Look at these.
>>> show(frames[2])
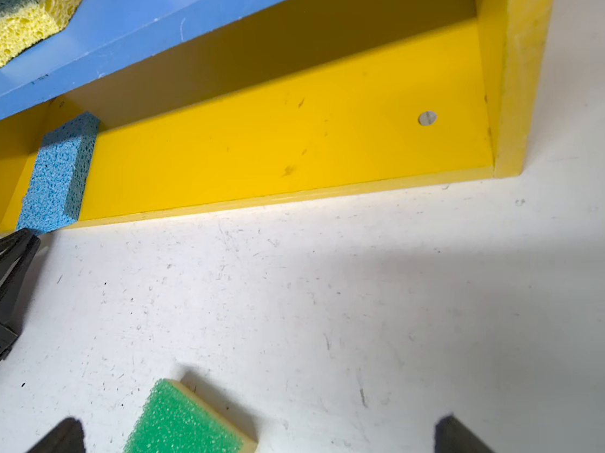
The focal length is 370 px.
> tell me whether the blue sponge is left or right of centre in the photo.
left
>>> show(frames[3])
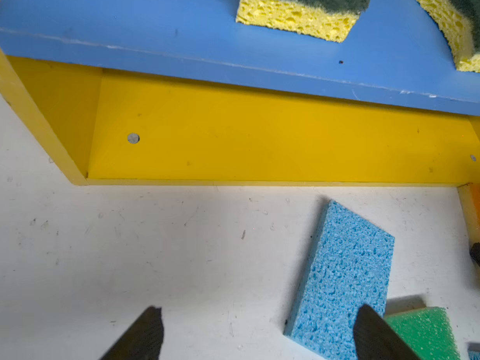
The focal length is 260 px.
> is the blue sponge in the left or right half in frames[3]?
right
